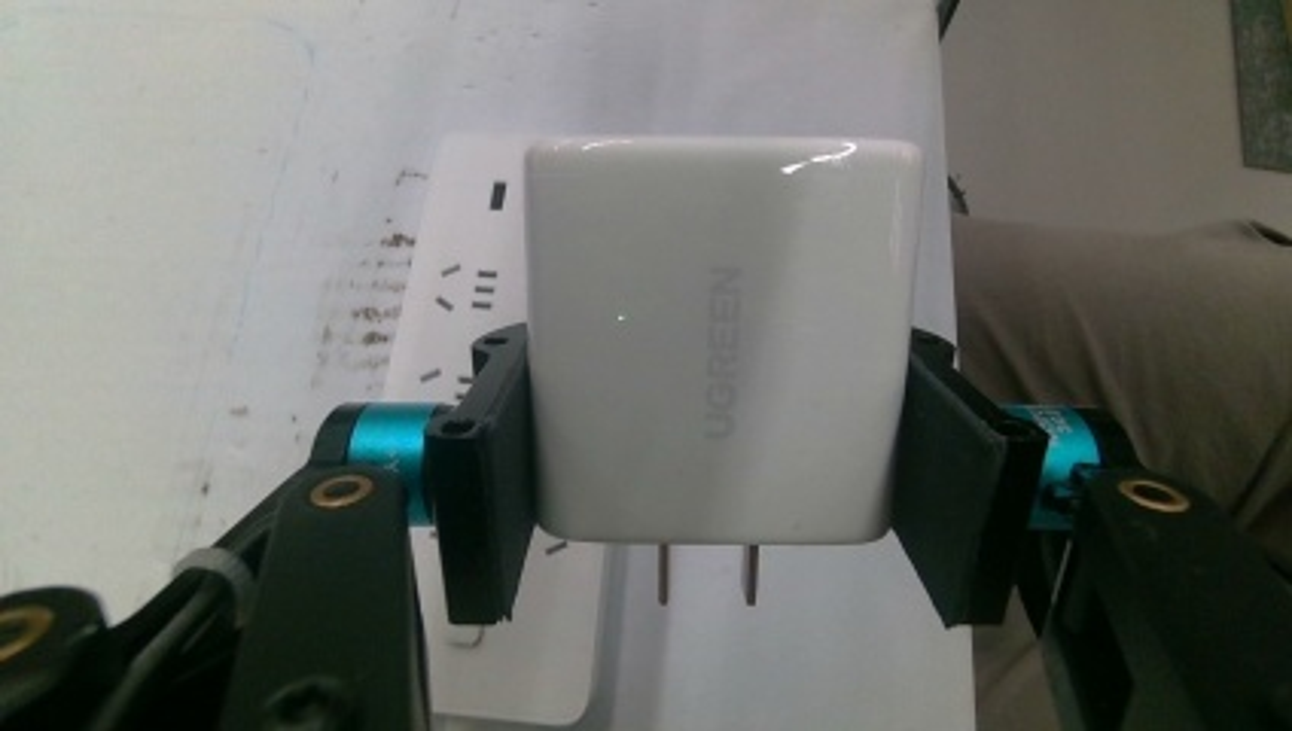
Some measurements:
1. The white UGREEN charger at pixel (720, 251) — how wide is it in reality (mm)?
Looks like 50 millimetres.
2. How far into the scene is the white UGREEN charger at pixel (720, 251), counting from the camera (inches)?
Roughly 3.3 inches from the viewpoint.
